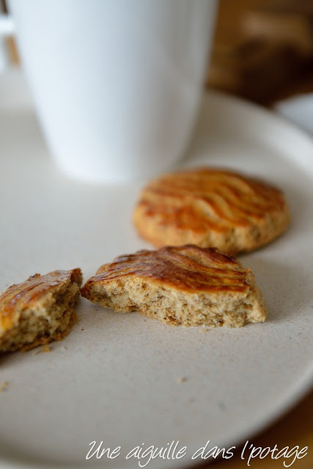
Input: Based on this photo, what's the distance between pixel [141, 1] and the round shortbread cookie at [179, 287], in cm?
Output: 12.7 cm.
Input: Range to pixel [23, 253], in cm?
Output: 33.1 cm.
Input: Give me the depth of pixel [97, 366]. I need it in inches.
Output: 10.6 in.
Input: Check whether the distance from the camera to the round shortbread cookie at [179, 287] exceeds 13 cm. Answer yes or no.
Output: Yes.
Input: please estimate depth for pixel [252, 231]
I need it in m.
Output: 0.327 m.
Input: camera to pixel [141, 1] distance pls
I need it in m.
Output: 0.342 m.
